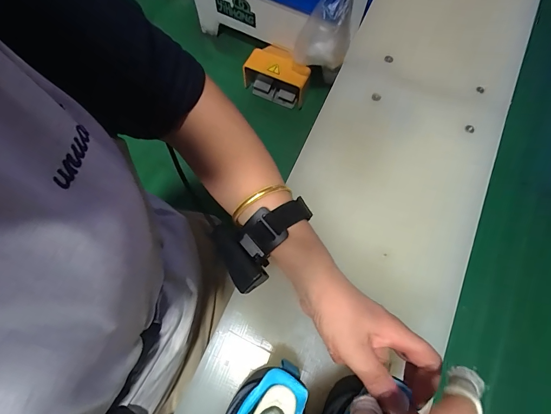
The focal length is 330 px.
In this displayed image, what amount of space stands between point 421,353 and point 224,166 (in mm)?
227

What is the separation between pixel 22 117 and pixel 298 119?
4.249 ft

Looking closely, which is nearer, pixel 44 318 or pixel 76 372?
pixel 44 318

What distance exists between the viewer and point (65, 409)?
0.681 feet

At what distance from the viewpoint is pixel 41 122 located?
0.605 ft

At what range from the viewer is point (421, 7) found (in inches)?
41.50

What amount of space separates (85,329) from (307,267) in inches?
6.52

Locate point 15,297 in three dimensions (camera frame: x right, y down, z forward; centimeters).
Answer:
(-13.7, 4.8, 17.5)

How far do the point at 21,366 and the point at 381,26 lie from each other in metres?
1.409

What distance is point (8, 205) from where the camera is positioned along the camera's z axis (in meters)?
0.170

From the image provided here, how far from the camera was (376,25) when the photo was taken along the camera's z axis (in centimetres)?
125.5

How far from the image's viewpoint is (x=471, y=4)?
929 millimetres

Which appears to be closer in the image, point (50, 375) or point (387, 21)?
point (50, 375)

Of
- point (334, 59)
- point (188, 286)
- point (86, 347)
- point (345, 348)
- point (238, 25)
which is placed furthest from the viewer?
point (238, 25)

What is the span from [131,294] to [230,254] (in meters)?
0.100

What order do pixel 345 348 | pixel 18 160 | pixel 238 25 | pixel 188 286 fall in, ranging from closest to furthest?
pixel 18 160 < pixel 345 348 < pixel 188 286 < pixel 238 25

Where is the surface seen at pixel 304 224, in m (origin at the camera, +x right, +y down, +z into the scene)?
(0.026, 0.016, 0.300)

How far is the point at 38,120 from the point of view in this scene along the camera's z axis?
18.3 cm

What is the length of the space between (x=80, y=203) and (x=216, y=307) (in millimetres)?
339

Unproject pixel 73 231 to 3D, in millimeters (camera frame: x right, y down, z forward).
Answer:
(-119, 14, 195)

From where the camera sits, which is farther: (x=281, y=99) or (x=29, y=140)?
(x=281, y=99)

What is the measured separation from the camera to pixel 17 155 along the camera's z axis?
0.572 ft

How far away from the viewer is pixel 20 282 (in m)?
0.176
